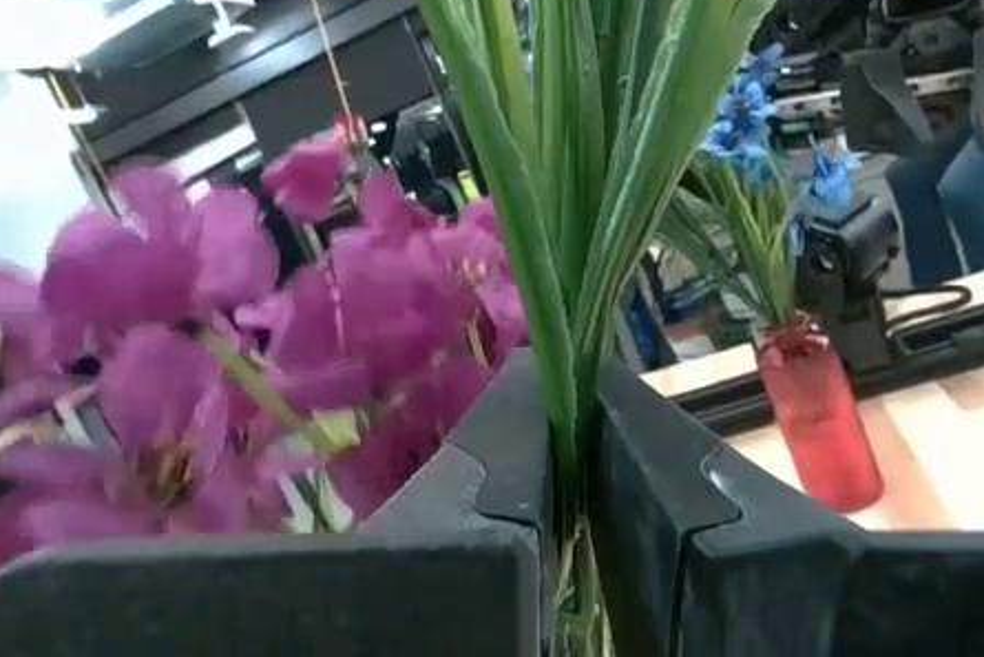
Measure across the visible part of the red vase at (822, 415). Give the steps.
Real size: about 5.0 cm
Opposite edges: (781, 430), (855, 405)
Apparent size = sqrt((855 - 781)^2 + (430 - 405)^2) = 78 px
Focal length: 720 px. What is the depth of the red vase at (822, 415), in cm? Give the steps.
Distance from the camera = focal length * real size / apparent size = 720 * 5.0 / 78 = 46.2 cm
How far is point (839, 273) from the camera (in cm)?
56.9
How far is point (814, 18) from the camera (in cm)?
46.6
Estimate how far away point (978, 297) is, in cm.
67.4
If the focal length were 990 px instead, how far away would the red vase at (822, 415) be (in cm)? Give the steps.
Distance from the camera = focal length * real size / apparent size = 990 * 5.0 / 78 = 63.5 cm
